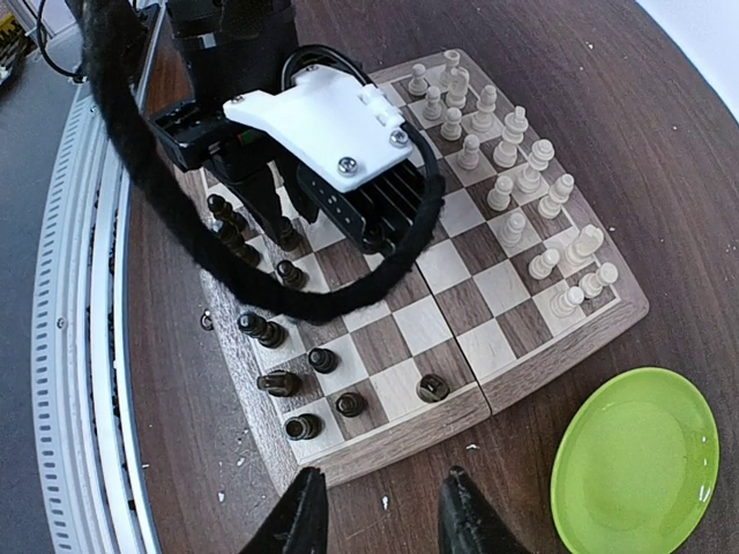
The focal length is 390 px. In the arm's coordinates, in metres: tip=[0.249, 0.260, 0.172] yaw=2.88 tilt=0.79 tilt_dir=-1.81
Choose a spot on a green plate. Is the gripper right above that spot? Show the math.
Green plate: pixel (635, 472)
Spot straight below the gripper: (389, 449)
Gap right in the picture ≈ 0.178 m
Gap up in the picture ≈ -0.040 m
Picture right, in the arm's axes = (cos(yaw), sin(yaw)) = (cos(2.88), sin(2.88)) = (-0.966, 0.259)
Picture up, in the arm's axes = (-sin(yaw), cos(yaw)) = (-0.259, -0.966)
Move = gap right * picture right + gap up * picture up = 0.178 * (-0.966, 0.259) + (-0.040) * (-0.259, -0.966) = (-0.162, 0.085) m
New position = tip + move = (0.249, 0.260) + (-0.162, 0.085) = (0.087, 0.345) m
Length of the move = sqrt((-0.162)^2 + 0.085^2) = 0.183 m
Lined up (within 0.02 m)? 0.183 >= 0.02, so no
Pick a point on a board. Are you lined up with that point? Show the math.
Board: pixel (468, 320)
Spot straight below the gripper: (389, 449)
Gap right in the picture ≈ 0.052 m
Gap up in the picture ≈ 0.078 m
Picture right, in the arm's axes = (cos(yaw), sin(yaw)) = (cos(2.88), sin(2.88)) = (-0.966, 0.259)
Picture up, in the arm's axes = (-sin(yaw), cos(yaw)) = (-0.259, -0.966)
Move = gap right * picture right + gap up * picture up = 0.052 * (-0.966, 0.259) + 0.078 * (-0.259, -0.966) = (-0.070, -0.062) m
New position = tip + move = (0.249, 0.260) + (-0.070, -0.062) = (0.179, 0.198) m
Length of the move = sqrt((-0.070)^2 + (-0.062)^2) = 0.094 m
Lined up (within 0.02 m)? 0.094 >= 0.02, so no
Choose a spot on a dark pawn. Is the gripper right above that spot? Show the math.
Dark pawn: pixel (321, 358)
Spot straight below the gripper: (389, 449)
Gap right in the picture ≈ -0.040 m
Gap up in the picture ≈ 0.056 m
Picture right, in the arm's axes = (cos(yaw), sin(yaw)) = (cos(2.88), sin(2.88)) = (-0.966, 0.259)
Picture up, in the arm's axes = (-sin(yaw), cos(yaw)) = (-0.259, -0.966)
Move = gap right * picture right + gap up * picture up = -0.040 * (-0.966, 0.259) + 0.056 * (-0.259, -0.966) = (0.024, -0.064) m
New position = tip + move = (0.249, 0.260) + (0.024, -0.064) = (0.273, 0.196) m
Length of the move = sqrt(0.024^2 + (-0.064)^2) = 0.068 m
Lined up (within 0.02 m)? 0.068 >= 0.02, so no
